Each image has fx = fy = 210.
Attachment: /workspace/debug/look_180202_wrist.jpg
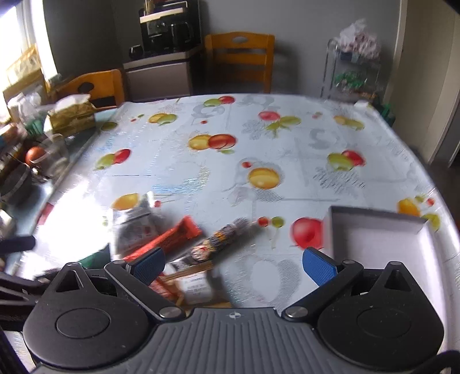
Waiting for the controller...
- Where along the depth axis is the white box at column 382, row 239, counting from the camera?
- 25.9 centimetres
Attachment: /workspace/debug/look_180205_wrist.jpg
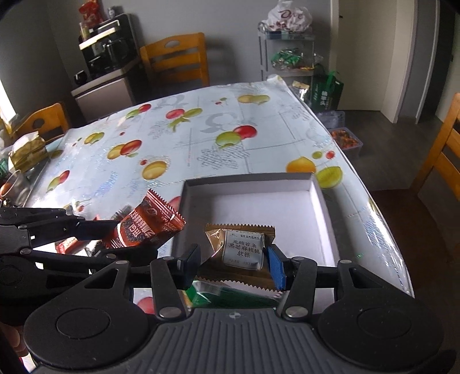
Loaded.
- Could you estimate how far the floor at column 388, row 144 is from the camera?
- 148.4 centimetres
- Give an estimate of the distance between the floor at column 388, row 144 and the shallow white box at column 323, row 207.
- 179.7 centimetres
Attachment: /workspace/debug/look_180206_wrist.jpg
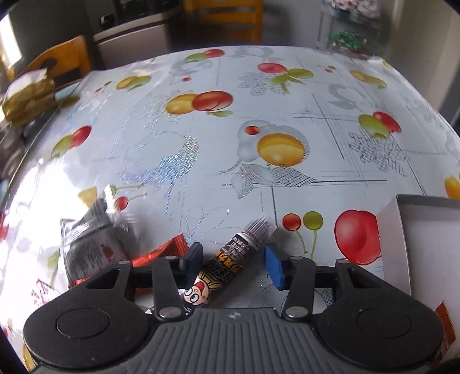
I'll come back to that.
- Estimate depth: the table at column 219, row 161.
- 22.6 centimetres
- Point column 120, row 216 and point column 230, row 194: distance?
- 10.4 centimetres
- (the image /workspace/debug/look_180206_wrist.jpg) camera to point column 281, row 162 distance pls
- 22.1 centimetres
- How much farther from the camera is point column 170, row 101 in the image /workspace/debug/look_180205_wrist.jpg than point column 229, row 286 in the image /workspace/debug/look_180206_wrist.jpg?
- 45.3 centimetres
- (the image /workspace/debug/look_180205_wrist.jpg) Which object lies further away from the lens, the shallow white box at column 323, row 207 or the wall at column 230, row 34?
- the wall
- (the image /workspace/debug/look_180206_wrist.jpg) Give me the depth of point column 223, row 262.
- 14.9 centimetres
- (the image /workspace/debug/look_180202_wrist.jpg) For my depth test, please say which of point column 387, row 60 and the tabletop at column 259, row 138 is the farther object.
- point column 387, row 60
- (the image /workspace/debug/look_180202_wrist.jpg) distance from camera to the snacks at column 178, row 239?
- 27.3 centimetres
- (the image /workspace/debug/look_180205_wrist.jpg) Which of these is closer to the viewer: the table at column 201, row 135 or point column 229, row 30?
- the table at column 201, row 135
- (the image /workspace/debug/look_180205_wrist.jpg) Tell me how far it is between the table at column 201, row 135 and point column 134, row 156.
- 16.0 centimetres
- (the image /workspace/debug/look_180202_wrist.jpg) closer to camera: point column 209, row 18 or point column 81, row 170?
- point column 81, row 170
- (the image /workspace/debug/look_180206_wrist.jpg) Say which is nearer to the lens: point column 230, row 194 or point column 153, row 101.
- point column 230, row 194
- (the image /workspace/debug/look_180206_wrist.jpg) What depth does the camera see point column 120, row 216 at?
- 17.2 centimetres
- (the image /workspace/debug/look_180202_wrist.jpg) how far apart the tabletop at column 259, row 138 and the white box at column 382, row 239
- 30.9 centimetres
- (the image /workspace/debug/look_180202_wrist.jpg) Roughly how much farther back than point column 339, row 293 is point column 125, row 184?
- 30.1 centimetres
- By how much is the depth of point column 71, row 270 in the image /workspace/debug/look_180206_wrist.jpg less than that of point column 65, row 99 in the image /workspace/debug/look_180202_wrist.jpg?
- 27.6 centimetres
